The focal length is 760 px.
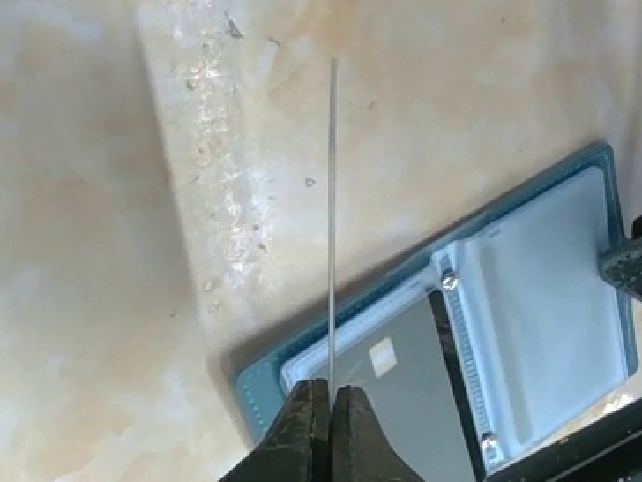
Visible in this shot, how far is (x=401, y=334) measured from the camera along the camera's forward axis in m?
0.248

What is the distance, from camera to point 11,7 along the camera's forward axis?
0.171m

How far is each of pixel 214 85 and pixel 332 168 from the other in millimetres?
43

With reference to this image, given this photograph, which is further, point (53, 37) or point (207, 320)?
point (207, 320)

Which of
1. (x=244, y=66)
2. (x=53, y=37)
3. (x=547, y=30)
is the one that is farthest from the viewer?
(x=547, y=30)

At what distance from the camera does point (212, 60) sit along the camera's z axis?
0.643 ft

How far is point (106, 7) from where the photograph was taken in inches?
7.10

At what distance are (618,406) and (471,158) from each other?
147mm

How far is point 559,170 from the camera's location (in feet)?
0.873

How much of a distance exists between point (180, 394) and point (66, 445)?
3.4 cm

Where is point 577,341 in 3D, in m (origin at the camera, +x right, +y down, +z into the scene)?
(0.099, 0.039, 0.291)

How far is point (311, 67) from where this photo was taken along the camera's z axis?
0.210 meters

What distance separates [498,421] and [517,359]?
2.5 centimetres

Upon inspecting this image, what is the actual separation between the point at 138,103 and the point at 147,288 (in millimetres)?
48

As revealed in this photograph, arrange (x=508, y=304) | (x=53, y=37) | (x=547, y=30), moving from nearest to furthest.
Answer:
(x=53, y=37)
(x=547, y=30)
(x=508, y=304)

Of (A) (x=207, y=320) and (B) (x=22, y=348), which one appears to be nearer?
(B) (x=22, y=348)

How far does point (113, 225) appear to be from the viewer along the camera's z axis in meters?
0.194

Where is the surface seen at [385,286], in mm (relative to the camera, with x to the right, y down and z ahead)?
(20, 15, 240)

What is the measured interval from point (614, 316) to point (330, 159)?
148 millimetres

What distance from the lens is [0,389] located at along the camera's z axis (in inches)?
7.47

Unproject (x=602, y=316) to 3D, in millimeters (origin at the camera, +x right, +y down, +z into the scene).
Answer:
(110, 30, 295)

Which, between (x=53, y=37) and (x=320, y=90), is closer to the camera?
(x=53, y=37)

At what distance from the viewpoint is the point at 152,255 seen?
201mm
